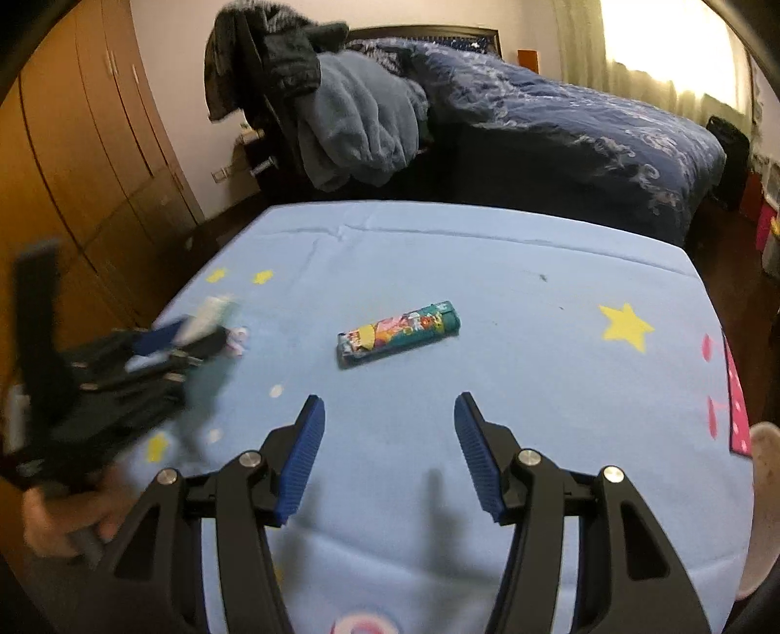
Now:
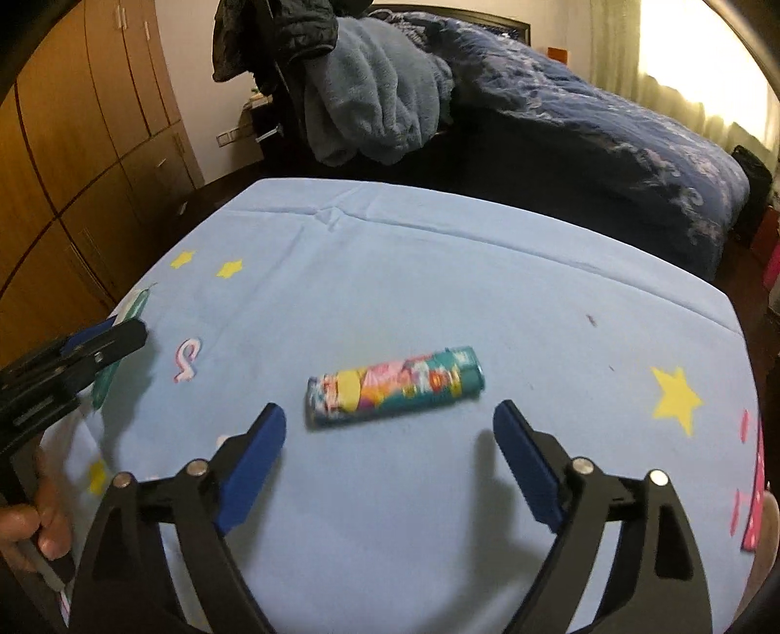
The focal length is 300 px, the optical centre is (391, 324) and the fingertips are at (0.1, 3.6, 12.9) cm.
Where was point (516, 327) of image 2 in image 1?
[482, 288]
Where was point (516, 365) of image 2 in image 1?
[483, 310]
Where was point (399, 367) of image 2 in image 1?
[399, 318]
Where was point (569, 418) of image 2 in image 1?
[526, 344]
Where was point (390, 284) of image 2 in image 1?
[389, 271]
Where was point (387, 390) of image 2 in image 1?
[393, 332]
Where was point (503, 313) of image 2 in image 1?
[472, 280]
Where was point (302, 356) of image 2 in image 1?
[330, 326]
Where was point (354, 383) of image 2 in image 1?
[370, 331]
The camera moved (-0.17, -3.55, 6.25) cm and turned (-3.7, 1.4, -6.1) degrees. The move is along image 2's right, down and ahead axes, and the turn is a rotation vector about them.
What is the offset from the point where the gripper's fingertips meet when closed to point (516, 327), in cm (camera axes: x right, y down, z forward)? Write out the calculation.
Same point in image 1: (482, 288)
Lens distortion: small
Corrected for the turn = (482, 288) rotated by (3.7, -1.4, 6.1) degrees = (479, 278)
Parallax in y = 278 - 327 = -49 px
Pixels from centre = 278 - 324 = -46 px
Depth = (focal length × move down - pixels from centre × move ahead) / parallax = (300 × (-3.55) - (-46) × 6.25) / (-49) = (-1065 - (-287.5)) / (-49) = -777.5 / (-49) = 15.9 cm
Right of the camera ≈ 7.0 cm
Down from the camera ≈ 0.2 cm
From the fingertips = (right, down, depth) - fingertips = (7.0, 0.2, 15.9) - (0.1, 3.6, 12.9) = (6.9, -3.4, 3.0) cm
Would the fingertips close on that exact spot? no
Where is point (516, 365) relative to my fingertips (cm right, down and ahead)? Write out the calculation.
Same point in image 1: (483, 310)
Lens distortion: small
Corrected for the turn = (483, 310) rotated by (3.7, -1.4, 6.1) degrees = (477, 300)
Parallax in y = 300 - 365 = -65 px
Pixels from centre = 300 - 324 = -24 px
Depth = (focal length × move down - pixels from centre × move ahead) / parallax = (300 × (-3.55) - (-24) × 6.25) / (-65) = (-1065 - (-150)) / (-65) = -915 / (-65) = 14.1 cm
Right of the camera ≈ 6.3 cm
Down from the camera ≈ 2.0 cm
From the fingertips = (right, down, depth) - fingertips = (6.3, 2.0, 14.1) - (0.1, 3.6, 12.9) = (6.2, -1.6, 1.2) cm
Would the fingertips close on that exact spot? no
